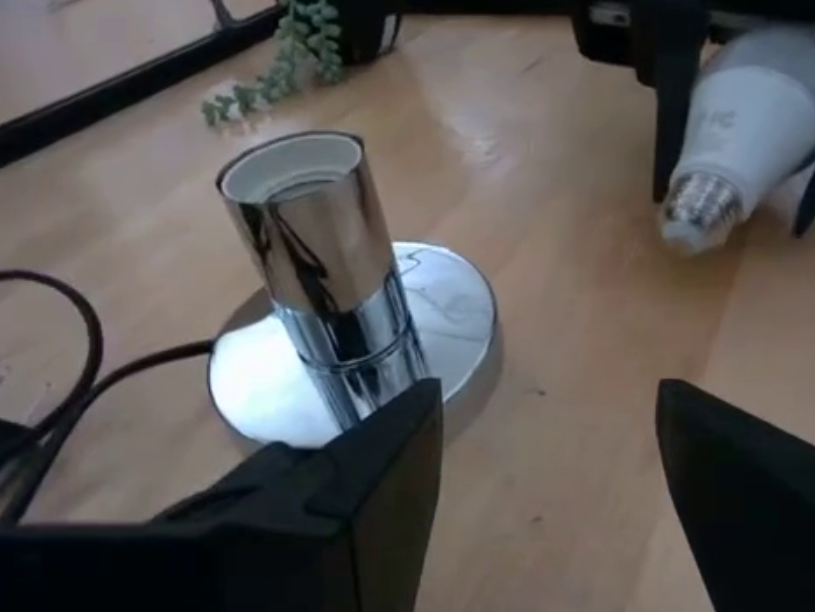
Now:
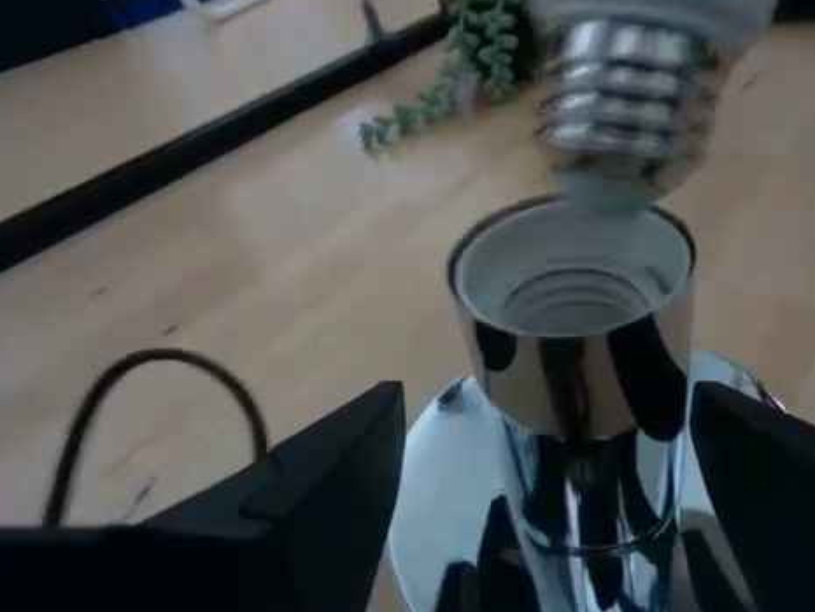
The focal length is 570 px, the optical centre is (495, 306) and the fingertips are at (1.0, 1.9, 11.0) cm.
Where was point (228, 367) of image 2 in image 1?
[77, 289]
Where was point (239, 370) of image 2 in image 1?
[87, 295]
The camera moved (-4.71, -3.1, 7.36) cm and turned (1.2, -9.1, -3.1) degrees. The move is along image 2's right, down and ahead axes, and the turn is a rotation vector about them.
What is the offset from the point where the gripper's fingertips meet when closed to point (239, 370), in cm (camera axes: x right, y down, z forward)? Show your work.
Same point in image 1: (87, 295)
Lens distortion: small
Without the rotation = (87, 295) rotated by (-1.2, 9.1, 3.1) degrees = (212, 290)
Parallax in y = 290 − 370 = -80 px
Pixels from centre = 290 − 306 = -16 px
Depth = (focal length × move down − pixels from centre × move ahead) / parallax = (570 × (-3.1) − (-16) × 7.36) / (-80) = (-1767 − (-117.76)) / (-80) = -1649.24 / (-80) = 20.6 cm
Right of the camera = (x − centre x) × depth / focal length = (239 − 495) × 20.6 / 570 = -9.3 cm
Down from the camera = (y − centre y) × depth / focal length = (370 − 306) × 20.6 / 570 = 2.3 cm
From the fingertips = (right, down, depth) − fingertips = (-9.3, 2.3, 20.6) − (1.0, 1.9, 11.0) = (-10.3, 0.4, 9.6) cm
Between the fingers? no
